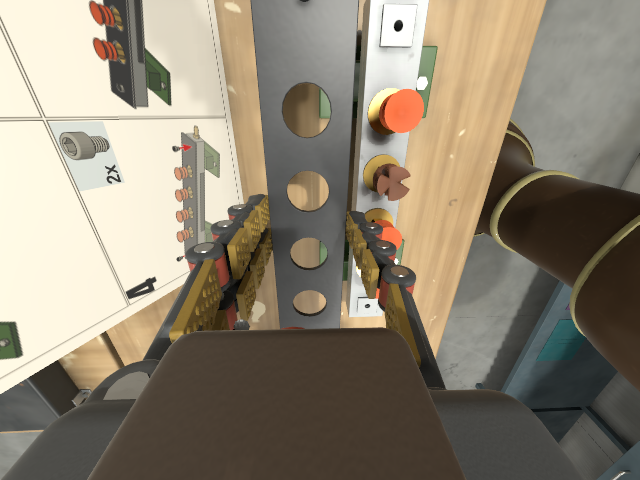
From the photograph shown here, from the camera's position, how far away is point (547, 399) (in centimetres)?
167.6

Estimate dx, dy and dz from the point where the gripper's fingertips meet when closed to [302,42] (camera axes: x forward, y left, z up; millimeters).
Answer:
(-34, 1, 104)

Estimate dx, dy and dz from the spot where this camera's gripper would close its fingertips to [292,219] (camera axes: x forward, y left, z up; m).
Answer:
(0.012, 0.012, 0.011)

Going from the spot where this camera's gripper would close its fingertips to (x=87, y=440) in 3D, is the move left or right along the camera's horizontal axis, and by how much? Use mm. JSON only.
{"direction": "left", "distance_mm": 29}

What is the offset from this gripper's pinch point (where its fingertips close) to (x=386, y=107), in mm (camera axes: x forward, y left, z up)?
(-1, -53, 86)

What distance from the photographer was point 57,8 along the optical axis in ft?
0.43

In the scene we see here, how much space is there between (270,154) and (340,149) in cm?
4.5

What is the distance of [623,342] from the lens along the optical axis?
1.186 feet

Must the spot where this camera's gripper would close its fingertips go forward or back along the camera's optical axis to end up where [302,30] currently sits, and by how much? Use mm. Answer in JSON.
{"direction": "back", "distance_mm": 37}

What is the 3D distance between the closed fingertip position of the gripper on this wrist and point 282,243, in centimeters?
3.0

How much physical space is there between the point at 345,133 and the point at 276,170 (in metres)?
0.05

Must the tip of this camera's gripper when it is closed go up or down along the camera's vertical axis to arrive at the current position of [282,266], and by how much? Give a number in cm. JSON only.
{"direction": "down", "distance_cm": 2.5}

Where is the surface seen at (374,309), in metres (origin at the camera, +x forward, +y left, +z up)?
(0.296, -0.066, -0.084)

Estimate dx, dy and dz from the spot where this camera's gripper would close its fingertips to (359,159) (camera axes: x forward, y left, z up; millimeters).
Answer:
(52, -43, 68)

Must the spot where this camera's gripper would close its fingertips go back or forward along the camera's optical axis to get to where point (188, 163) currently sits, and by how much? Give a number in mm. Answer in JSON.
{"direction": "forward", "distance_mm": 47}

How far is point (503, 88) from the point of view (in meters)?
0.25

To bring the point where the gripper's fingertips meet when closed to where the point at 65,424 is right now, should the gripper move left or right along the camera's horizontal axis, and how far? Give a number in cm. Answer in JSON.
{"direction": "left", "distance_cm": 3.5}

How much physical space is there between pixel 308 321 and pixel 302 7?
8.60 inches

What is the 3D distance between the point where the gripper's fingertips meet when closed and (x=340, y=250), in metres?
0.04

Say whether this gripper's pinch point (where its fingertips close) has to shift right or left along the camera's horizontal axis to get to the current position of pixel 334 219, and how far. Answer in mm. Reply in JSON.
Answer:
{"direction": "right", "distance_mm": 19}
